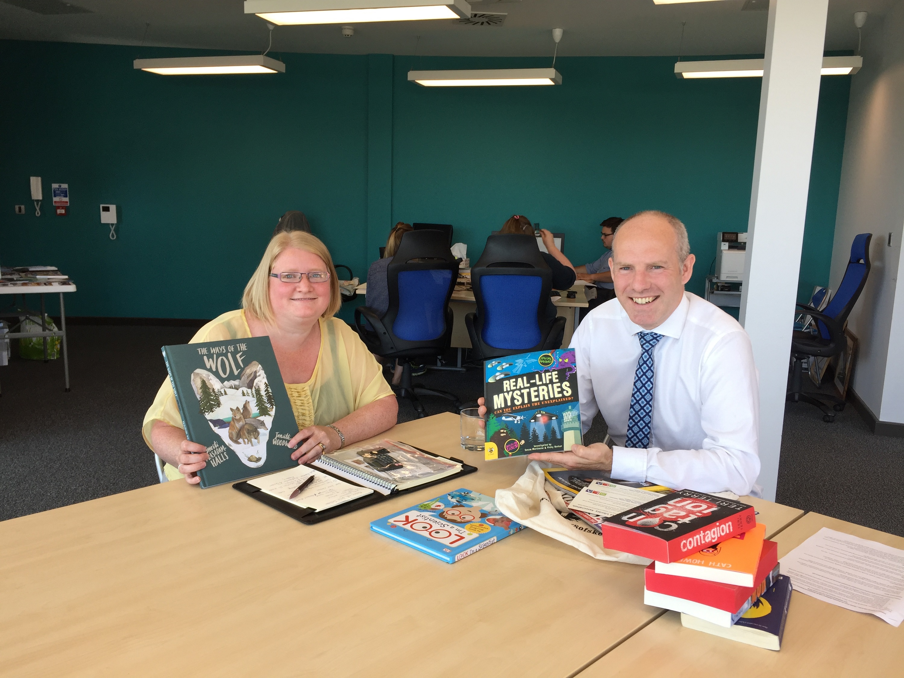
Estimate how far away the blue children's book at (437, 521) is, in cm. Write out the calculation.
Edges: (370, 523), (521, 527)
True size ≈ 30.6 cm
Size in pixels = √((521 - 370)² + (527 - 523)²) = 151 px
Focal length ≈ 690 px
Distance from the camera = focal length · true size / size in pixels = 690 · 30.6 / 151 = 139.8 cm
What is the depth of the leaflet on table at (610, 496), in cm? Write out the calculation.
Edges: (568, 507), (663, 493)
True size ≈ 20.3 cm
Size in pixels = √((663 - 568)² + (507 - 493)²) = 96 px
Distance from the camera = focal length · true size / size in pixels = 690 · 20.3 / 96 = 145.9 cm
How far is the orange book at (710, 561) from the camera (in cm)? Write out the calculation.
Edges: (655, 562), (755, 578)
True size ≈ 16.1 cm
Size in pixels = √((755 - 655)² + (578 - 562)²) = 101 px
Distance from the camera = focal length · true size / size in pixels = 690 · 16.1 / 101 = 110.0 cm
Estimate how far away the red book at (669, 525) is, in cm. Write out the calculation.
Edges: (612, 549), (737, 501)
True size ≈ 22.1 cm
Size in pixels = √((737 - 612)² + (549 - 501)²) = 134 px
Distance from the camera = focal length · true size / size in pixels = 690 · 22.1 / 134 = 113.8 cm
